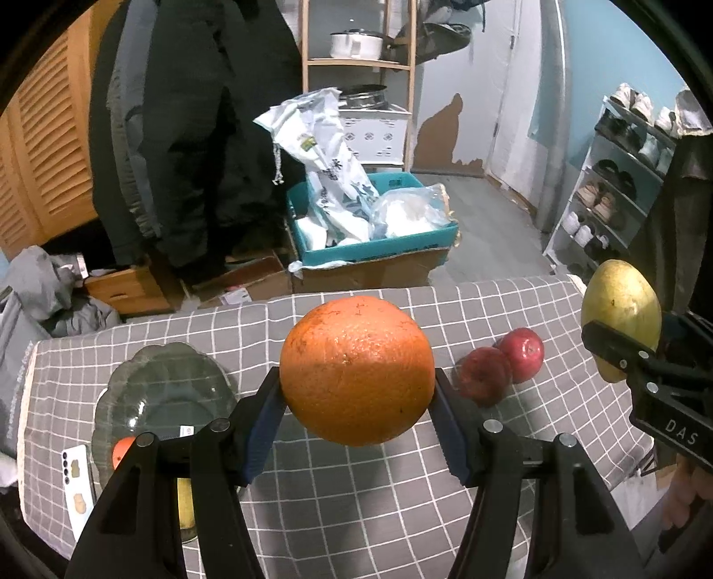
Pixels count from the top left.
Compare the point at x=343, y=242 with the point at x=211, y=417: which one is closer to the camera?
Answer:
The point at x=211, y=417
Camera distance of the point at x=566, y=191, in cm?
Answer:
Roughly 104.8 centimeters
Which is farther out, the point at x=309, y=445 or the point at x=538, y=450?
Answer:
The point at x=309, y=445
Range to the point at x=384, y=358, in cm?
Answer:
Roughly 8.7 centimeters
Taking depth into account, what's the distance between the point at x=566, y=191 and the point at x=343, y=242, in cm?
Answer:
Roughly 133.7 centimeters
How far into the scene is the point at x=264, y=505, counting from the camera, in cm?
Answer:
Roughly 20.4 centimeters
What is the distance between the point at x=264, y=505 and the point at x=309, y=445, measured point to point, in cm?
Answer:
Roughly 8.3 centimeters
